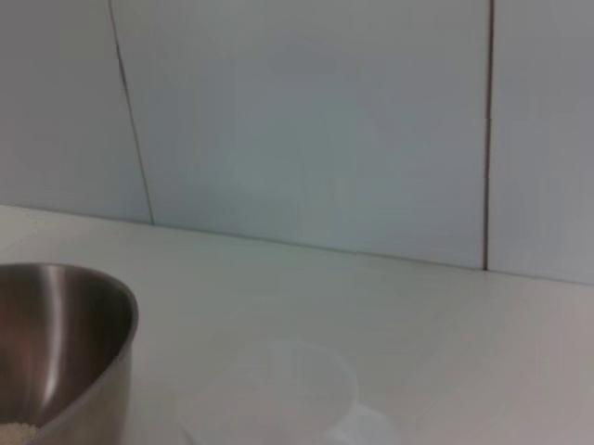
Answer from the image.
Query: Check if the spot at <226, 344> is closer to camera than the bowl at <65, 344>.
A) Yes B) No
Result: B) No
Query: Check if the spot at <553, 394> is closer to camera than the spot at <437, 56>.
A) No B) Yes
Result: B) Yes
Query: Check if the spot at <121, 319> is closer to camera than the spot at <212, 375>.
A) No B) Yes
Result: B) Yes
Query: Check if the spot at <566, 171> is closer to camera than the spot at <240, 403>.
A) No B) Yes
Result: A) No
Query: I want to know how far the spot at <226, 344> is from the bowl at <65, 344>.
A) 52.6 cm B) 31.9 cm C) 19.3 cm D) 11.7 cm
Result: D) 11.7 cm
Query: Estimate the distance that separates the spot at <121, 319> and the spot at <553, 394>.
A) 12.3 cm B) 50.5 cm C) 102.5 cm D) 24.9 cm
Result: D) 24.9 cm
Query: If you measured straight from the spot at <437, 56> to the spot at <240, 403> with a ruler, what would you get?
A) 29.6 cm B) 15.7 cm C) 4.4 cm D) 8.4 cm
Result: A) 29.6 cm
